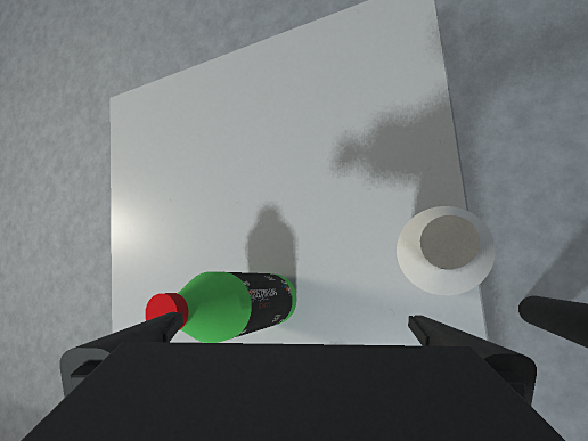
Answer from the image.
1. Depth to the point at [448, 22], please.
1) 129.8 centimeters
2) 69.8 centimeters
1) 129.8 centimeters
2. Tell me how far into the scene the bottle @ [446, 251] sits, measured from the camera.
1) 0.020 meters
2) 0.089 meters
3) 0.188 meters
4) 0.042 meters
3) 0.188 meters
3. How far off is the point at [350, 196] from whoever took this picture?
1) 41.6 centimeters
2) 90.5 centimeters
1) 41.6 centimeters
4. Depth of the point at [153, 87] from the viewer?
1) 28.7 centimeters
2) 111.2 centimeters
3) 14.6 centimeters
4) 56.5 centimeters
4) 56.5 centimeters
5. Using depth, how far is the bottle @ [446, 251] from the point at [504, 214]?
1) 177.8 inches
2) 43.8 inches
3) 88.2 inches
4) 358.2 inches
2) 43.8 inches
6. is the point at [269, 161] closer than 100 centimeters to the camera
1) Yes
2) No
1) Yes
